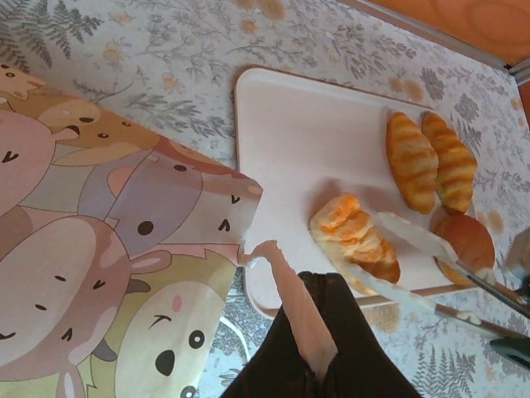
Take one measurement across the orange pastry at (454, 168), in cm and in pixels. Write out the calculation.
True size ≈ 13.6 cm
Edges: (443, 120), (465, 211)
Apparent size = √((465 - 443)² + (211 - 120)²) = 94 px
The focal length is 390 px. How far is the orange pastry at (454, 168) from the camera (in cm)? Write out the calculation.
Depth = focal length · true size / apparent size = 390 · 13.6 / 94 = 56.4 cm
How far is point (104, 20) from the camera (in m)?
0.38
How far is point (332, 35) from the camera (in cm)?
55.8
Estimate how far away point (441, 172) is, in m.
0.55
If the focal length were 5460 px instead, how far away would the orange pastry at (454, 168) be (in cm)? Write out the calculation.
Depth = focal length · true size / apparent size = 5460 · 13.6 / 94 = 790.0 cm
